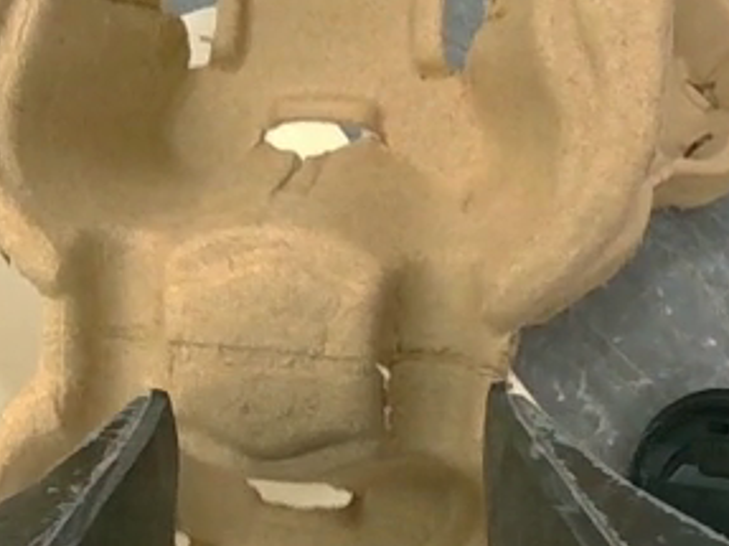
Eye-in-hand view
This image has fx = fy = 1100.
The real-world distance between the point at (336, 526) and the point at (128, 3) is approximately 0.096 m.
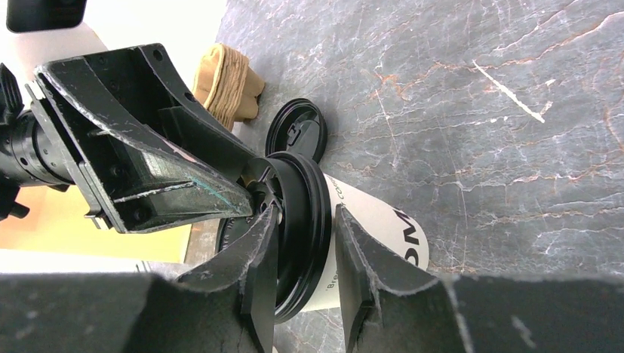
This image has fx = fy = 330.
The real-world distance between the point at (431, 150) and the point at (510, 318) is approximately 0.216 m.
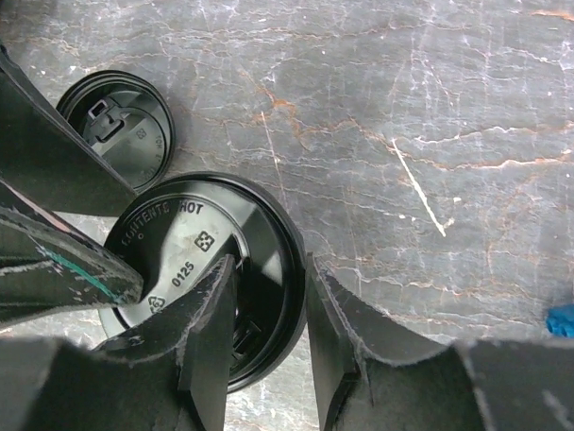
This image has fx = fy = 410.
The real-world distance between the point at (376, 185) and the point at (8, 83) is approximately 0.202 m.
